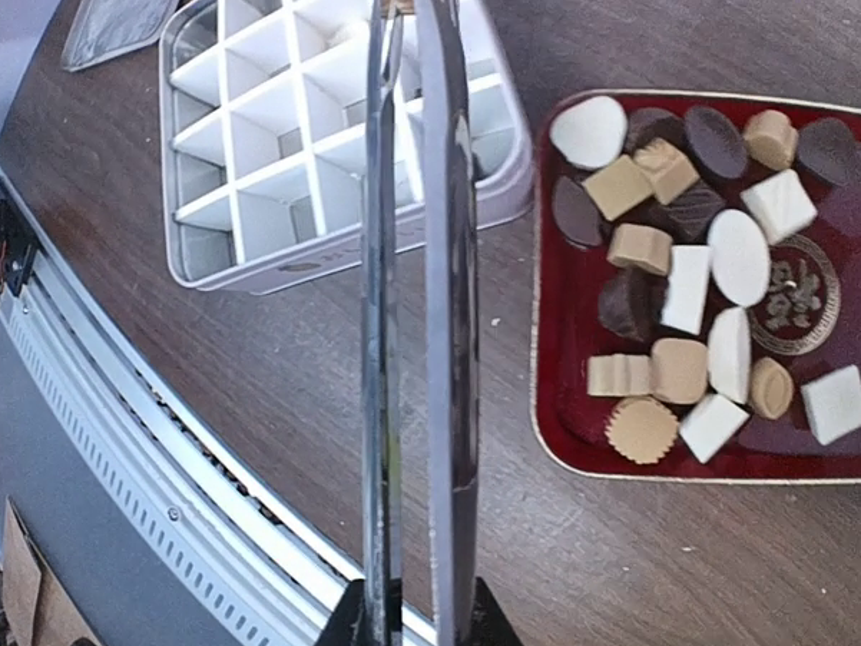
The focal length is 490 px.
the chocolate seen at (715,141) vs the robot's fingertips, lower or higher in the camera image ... higher
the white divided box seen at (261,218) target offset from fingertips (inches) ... left: 3.0, up: 1.9 and forward: 6.7
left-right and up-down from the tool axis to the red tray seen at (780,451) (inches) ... right: 6.6 and down: 1.2
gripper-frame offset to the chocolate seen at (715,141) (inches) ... right: 5.0, up: 3.8 and forward: 4.9
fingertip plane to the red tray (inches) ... 3.0
